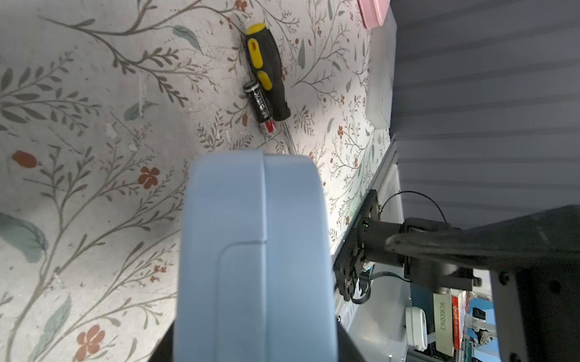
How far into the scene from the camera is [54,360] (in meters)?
0.124

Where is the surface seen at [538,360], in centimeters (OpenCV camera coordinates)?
(12.0, 8.2, 16.1)

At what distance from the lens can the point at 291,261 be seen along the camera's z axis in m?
0.075

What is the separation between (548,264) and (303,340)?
0.152 m

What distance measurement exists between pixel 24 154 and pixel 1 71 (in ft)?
0.111

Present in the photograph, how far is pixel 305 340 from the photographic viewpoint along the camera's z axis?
7.2 centimetres

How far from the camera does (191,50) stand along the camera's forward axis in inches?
7.33

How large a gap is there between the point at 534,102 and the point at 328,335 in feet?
2.176

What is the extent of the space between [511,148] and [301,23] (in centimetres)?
52.2

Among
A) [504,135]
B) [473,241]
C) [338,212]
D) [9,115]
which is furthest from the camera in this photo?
[504,135]

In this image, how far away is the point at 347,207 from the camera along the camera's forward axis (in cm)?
45.0

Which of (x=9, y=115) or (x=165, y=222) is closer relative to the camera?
(x=9, y=115)

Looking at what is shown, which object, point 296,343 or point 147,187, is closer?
point 296,343

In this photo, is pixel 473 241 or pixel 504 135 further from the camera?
pixel 504 135

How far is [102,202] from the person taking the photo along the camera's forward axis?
14.0 cm

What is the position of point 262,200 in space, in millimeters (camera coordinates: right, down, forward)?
(-8, 5, 78)

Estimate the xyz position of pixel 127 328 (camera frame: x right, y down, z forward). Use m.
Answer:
(-0.094, 0.080, 0.155)

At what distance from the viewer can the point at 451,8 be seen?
53.7 centimetres

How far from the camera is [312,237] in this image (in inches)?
3.06

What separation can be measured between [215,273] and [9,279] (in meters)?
0.111

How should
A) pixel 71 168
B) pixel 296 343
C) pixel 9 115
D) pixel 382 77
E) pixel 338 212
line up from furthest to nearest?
pixel 382 77
pixel 338 212
pixel 71 168
pixel 9 115
pixel 296 343

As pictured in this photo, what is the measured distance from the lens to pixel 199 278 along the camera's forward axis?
6.8cm

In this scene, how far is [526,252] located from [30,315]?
0.759 ft
